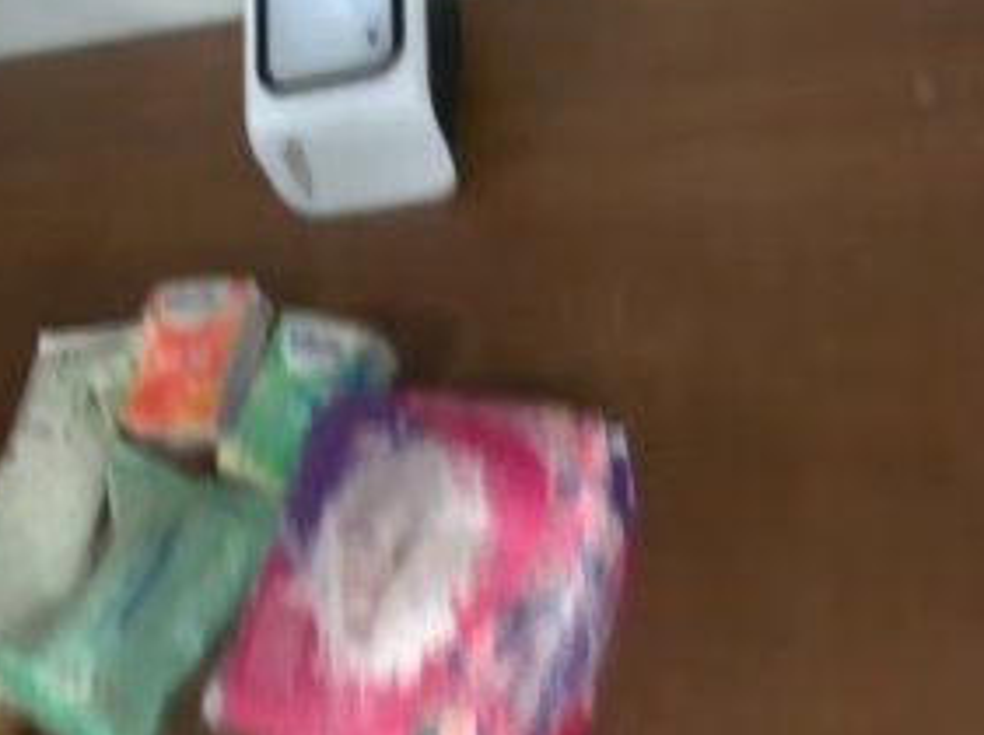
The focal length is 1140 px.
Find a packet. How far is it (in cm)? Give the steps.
Position in the image: (92, 673)
Edges: (52, 734), (194, 480)
Size in the image = √((194 - 52)² + (734 - 480)²) = 291 px
True size ≈ 11.2 cm
Depth = focal length × true size / size in the image = 1140 × 11.2 / 291 = 43.9 cm
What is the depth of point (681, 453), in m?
0.434
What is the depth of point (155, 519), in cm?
45.6
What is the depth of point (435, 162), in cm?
51.5
